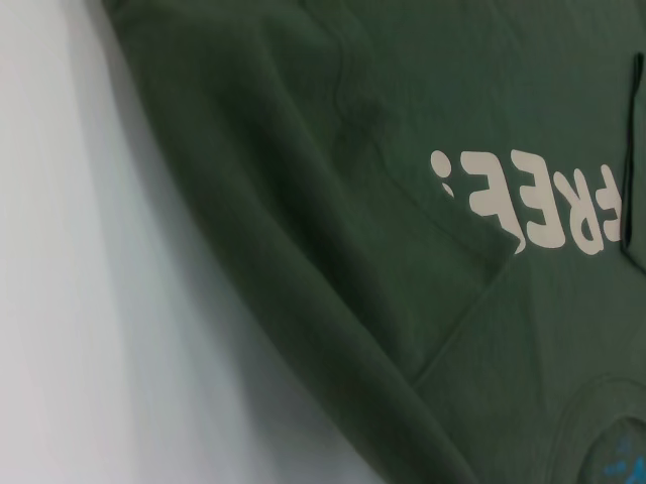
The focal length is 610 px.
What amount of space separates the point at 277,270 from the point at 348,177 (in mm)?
61

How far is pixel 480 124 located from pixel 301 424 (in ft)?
0.599

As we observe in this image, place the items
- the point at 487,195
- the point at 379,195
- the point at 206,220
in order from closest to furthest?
the point at 206,220, the point at 379,195, the point at 487,195

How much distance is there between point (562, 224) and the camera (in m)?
0.330

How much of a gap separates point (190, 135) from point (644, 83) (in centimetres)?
36.9

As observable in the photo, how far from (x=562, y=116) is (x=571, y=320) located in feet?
0.410

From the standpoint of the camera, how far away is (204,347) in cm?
19.2

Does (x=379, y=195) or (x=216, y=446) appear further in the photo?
(x=379, y=195)

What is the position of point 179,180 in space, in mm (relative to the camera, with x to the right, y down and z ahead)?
(-44, -21, 200)

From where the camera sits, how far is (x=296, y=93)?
0.238 meters

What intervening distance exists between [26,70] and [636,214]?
13.57 inches

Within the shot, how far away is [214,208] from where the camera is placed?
7.87 inches

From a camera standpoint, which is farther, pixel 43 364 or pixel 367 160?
pixel 367 160

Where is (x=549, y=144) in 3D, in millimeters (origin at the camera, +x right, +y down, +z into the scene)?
(130, -56, 344)

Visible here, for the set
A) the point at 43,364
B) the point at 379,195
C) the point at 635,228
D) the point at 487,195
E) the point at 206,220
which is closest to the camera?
the point at 43,364

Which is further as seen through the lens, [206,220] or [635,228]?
[635,228]

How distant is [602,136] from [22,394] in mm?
352

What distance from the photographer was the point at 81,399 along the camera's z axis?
16.8 centimetres

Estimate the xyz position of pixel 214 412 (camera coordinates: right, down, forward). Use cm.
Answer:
(-3.1, 5.1, 18.9)

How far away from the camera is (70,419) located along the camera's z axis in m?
0.165

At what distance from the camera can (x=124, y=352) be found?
0.584 feet

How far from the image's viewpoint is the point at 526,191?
318 millimetres

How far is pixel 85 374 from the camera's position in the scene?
17.0 cm
